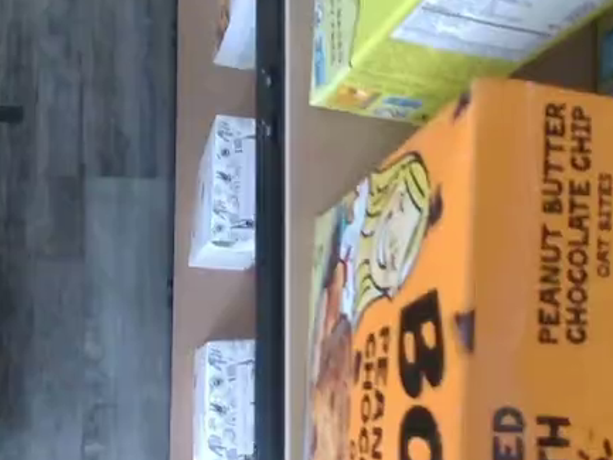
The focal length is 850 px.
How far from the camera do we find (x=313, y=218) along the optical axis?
309 mm

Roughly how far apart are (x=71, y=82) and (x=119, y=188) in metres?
0.139

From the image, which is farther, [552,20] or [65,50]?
[65,50]

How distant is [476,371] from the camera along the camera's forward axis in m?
0.155

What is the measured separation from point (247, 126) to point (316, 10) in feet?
1.599

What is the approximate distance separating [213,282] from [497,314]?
0.806 meters

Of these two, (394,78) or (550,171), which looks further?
(394,78)

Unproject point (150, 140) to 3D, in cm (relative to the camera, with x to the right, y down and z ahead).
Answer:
(-18.8, -10.7, 103.9)

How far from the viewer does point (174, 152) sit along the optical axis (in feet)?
3.420

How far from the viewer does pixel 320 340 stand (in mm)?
266

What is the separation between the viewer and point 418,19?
0.235 meters

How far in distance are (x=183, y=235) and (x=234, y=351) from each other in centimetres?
23.2

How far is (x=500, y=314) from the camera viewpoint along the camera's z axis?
0.516 ft

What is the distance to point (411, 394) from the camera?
174 mm

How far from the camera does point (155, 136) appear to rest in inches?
40.97

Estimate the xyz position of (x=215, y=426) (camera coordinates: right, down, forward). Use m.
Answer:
(-0.079, 0.171, 0.742)

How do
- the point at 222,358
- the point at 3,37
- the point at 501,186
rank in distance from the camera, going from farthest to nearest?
the point at 3,37
the point at 222,358
the point at 501,186

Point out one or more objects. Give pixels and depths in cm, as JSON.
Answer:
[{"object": "orange box", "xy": [527, 351], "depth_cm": 15.7}]
